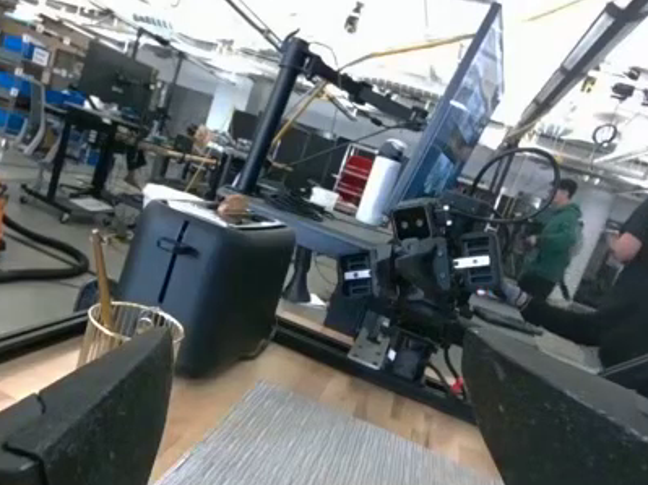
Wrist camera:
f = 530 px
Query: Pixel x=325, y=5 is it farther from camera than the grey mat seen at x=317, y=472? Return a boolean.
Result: True
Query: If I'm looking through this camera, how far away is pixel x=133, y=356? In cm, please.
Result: Roughly 8.6 cm
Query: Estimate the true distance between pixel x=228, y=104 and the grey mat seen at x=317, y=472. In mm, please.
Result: Roughly 4924 mm
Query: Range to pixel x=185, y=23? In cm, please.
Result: Roughly 512.2 cm
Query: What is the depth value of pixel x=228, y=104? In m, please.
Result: Roughly 5.061 m
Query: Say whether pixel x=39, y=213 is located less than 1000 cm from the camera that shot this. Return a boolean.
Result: True
